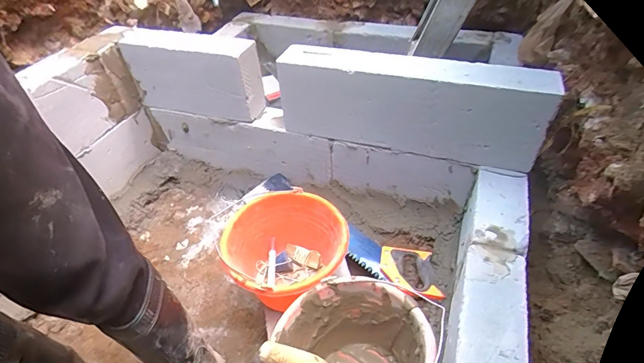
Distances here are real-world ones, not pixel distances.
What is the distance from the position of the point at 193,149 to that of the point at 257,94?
0.322 m

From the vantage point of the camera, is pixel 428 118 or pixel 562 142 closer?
pixel 428 118

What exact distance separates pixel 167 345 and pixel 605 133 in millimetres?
841

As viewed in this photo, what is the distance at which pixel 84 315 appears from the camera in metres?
0.428

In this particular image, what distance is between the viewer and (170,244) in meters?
1.068

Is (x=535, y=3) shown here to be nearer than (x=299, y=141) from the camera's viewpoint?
No

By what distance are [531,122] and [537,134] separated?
3.4 cm

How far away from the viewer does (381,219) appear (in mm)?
1025

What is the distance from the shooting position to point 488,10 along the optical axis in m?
1.552

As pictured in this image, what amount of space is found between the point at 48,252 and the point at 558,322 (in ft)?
2.847

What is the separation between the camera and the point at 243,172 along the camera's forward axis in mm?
1171

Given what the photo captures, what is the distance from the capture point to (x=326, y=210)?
2.532 ft

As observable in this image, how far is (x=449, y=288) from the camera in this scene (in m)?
0.838

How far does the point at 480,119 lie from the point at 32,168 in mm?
784

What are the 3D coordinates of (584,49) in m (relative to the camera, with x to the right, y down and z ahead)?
(0.661, -0.332, 0.912)

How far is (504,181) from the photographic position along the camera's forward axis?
835mm

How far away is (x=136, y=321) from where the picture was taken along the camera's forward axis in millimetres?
489

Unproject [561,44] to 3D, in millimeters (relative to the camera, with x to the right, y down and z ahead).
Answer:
(725, -414, 1097)

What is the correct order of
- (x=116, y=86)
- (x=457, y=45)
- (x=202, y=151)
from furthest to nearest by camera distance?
1. (x=457, y=45)
2. (x=202, y=151)
3. (x=116, y=86)

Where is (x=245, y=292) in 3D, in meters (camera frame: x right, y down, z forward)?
(-0.197, 0.284, 0.930)

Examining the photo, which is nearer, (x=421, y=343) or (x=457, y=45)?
(x=421, y=343)

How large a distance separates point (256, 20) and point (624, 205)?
1.509m

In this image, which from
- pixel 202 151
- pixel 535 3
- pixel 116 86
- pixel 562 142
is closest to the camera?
pixel 562 142
